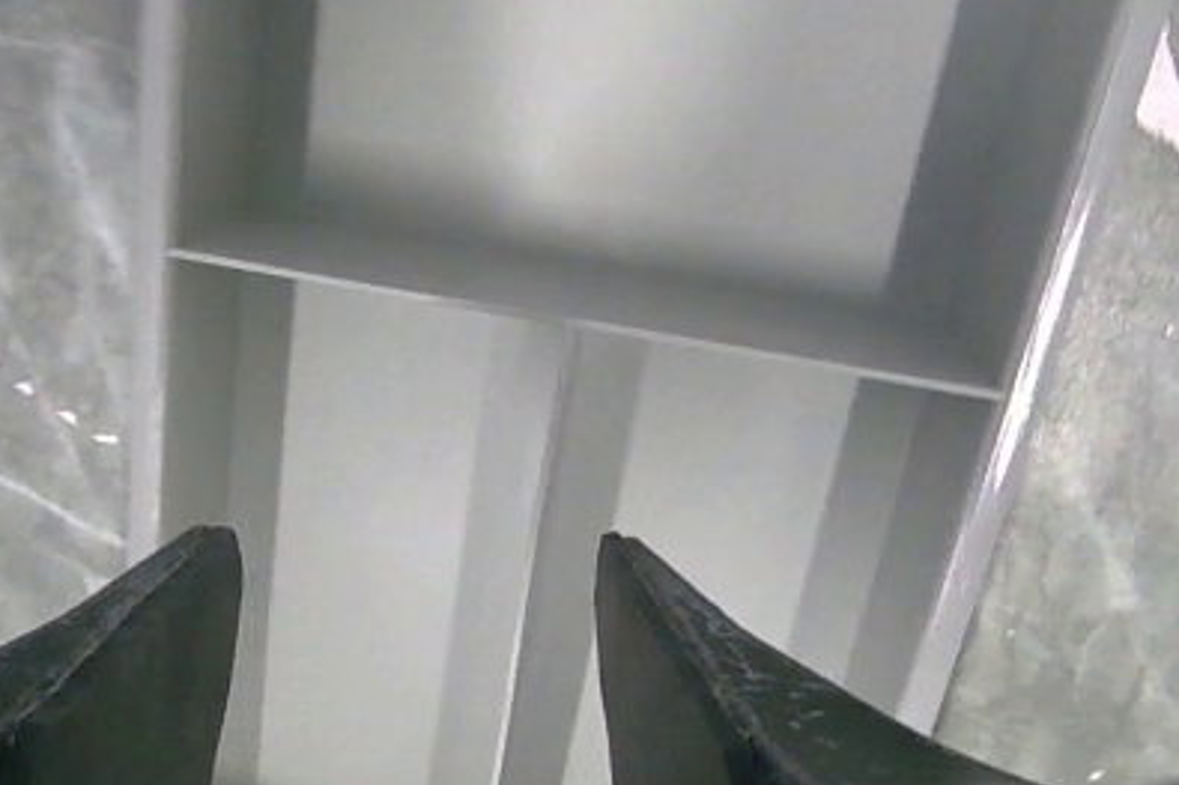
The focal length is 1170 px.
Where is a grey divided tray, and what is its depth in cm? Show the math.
Position in the image: (640, 73)
Edges: (141, 357), (1033, 384)
Apparent size = √((1033 − 141)² + (384 − 357)²) = 892 px
Physical size ≈ 14.4 cm
Depth = focal length × physical size ÷ apparent size = 1170 × 14.4 ÷ 892 = 18.9 cm
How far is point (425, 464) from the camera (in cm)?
23.3
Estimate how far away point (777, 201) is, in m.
0.205
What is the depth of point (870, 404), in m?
0.215
